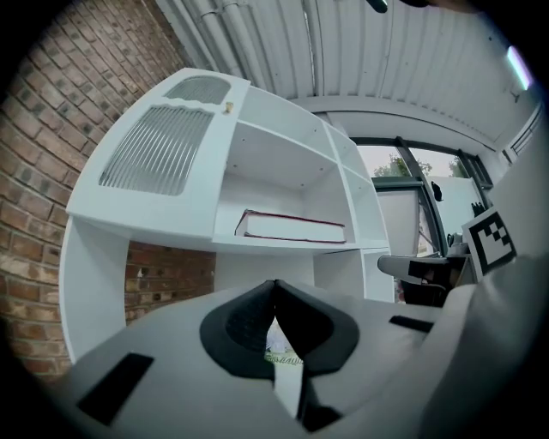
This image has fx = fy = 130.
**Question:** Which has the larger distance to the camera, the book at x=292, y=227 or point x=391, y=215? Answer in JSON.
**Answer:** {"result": "point x=391, y=215"}

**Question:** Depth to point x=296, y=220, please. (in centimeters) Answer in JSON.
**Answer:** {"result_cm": 28.6}

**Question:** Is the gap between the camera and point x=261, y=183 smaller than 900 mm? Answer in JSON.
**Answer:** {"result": true}

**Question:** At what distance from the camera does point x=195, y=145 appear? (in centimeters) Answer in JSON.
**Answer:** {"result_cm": 22.4}

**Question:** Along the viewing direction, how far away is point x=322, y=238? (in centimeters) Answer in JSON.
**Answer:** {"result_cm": 30.6}

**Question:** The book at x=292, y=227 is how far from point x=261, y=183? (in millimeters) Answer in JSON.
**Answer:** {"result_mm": 362}

